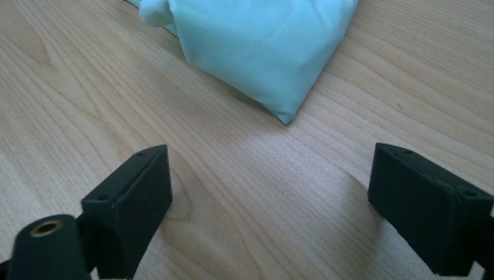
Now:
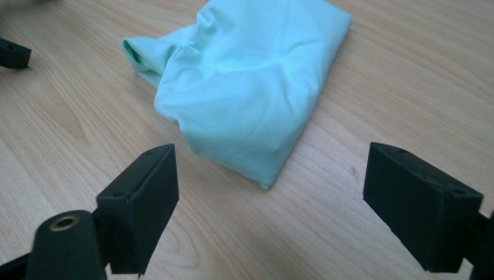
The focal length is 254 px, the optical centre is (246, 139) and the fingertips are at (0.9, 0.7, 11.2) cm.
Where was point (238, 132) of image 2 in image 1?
[252, 29]
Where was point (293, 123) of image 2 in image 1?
[323, 35]
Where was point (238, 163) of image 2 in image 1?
[250, 76]
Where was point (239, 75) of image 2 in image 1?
out of view
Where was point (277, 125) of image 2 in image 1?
[304, 32]
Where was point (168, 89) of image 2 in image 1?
out of view
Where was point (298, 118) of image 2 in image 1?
[330, 31]
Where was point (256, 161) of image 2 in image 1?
[275, 77]
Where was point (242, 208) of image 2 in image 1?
[253, 146]
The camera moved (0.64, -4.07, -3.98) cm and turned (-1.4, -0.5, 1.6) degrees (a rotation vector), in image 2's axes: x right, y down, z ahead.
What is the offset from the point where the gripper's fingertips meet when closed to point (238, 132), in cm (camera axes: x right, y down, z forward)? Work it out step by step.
Match in image 1: (252, 29)
Lens distortion: small
With the camera's turn undone = (252, 29) rotated by (1.4, 0.5, -1.6) degrees = (251, 21)
Parallax in y = 21 - 132 = -111 px
Pixels from centre = 21 - 139 = -118 px
Depth = (focal length * move down - pixels from centre * move ahead) / parallax = (254 * (-4.07) - (-118) * (-3.98)) / (-111) = (-1033.78 - 469.64) / (-111) = -1503.42 / (-111) = 13.5 cm
Right of the camera = (x - centre x) * depth / focal length = (238 - 246) * 13.5 / 254 = -0.4 cm
Down from the camera = (y - centre y) * depth / focal length = (132 - 139) * 13.5 / 254 = -0.4 cm
From the fingertips = (right, down, depth) - fingertips = (-0.4, -0.4, 13.5) - (0.9, 0.7, 11.2) = (-1.3, -1.1, 2.3) cm
Between the fingers? no
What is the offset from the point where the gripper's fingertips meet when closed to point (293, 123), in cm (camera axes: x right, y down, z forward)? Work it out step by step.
Match in image 1: (323, 35)
Lens distortion: small
With the camera's turn undone = (323, 35) rotated by (1.4, 0.5, -1.6) degrees = (323, 25)
Parallax in y = 25 - 123 = -98 px
Pixels from centre = 25 - 139 = -114 px
Depth = (focal length * move down - pixels from centre * move ahead) / parallax = (254 * (-4.07) - (-114) * (-3.98)) / (-98) = (-1033.78 - 453.72) / (-98) = -1487.5 / (-98) = 15.2 cm
Right of the camera = (x - centre x) * depth / focal length = (293 - 246) * 15.2 / 254 = 2.8 cm
Down from the camera = (y - centre y) * depth / focal length = (123 - 139) * 15.2 / 254 = -1.0 cm
From the fingertips = (right, down, depth) - fingertips = (2.8, -1.0, 15.2) - (0.9, 0.7, 11.2) = (1.9, -1.7, 4.0) cm
Between the fingers? no
